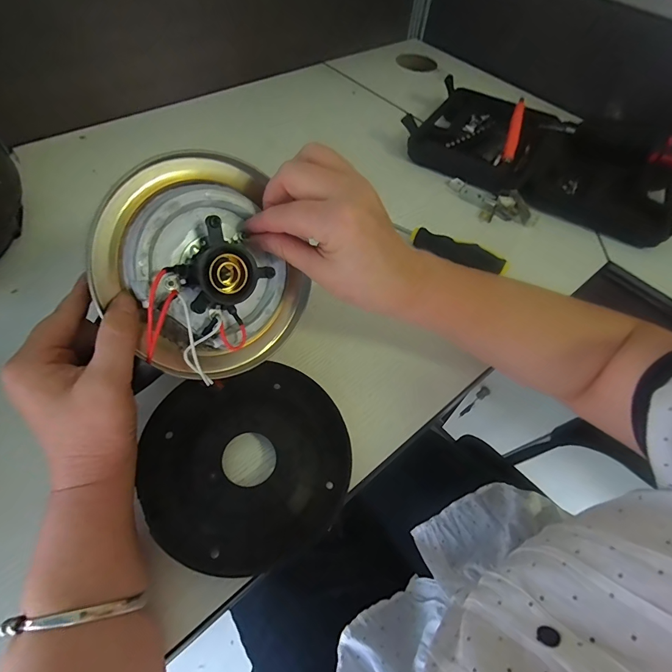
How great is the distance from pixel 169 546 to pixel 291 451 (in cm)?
9.8

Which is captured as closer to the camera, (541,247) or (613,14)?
(541,247)

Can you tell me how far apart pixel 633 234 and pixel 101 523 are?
59.8cm

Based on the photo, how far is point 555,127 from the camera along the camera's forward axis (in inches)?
21.89

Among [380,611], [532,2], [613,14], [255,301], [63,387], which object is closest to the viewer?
[63,387]

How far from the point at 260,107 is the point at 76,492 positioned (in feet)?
1.907

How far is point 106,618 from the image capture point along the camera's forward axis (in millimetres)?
197

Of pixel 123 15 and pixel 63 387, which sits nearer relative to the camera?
pixel 63 387

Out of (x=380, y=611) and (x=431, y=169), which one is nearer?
(x=380, y=611)

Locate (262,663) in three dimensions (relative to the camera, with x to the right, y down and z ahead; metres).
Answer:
(-0.084, 0.374, 0.434)

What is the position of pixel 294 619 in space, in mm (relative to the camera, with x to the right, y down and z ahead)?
(-47, 317, 424)

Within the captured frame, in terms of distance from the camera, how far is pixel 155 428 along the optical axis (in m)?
0.275

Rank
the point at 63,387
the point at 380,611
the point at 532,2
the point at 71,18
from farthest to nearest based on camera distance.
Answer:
1. the point at 532,2
2. the point at 71,18
3. the point at 380,611
4. the point at 63,387

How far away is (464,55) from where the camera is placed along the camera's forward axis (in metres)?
0.768

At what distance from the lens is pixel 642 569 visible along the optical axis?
0.650 feet

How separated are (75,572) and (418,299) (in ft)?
0.798

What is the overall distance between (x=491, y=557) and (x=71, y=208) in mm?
618

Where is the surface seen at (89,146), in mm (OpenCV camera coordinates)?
(-325, -250, 500)

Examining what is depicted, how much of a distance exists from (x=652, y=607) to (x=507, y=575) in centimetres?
7.5

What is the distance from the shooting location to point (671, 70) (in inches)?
21.50

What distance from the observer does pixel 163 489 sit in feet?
0.860

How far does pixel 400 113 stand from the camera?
1.997ft

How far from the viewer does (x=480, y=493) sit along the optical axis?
48.8cm
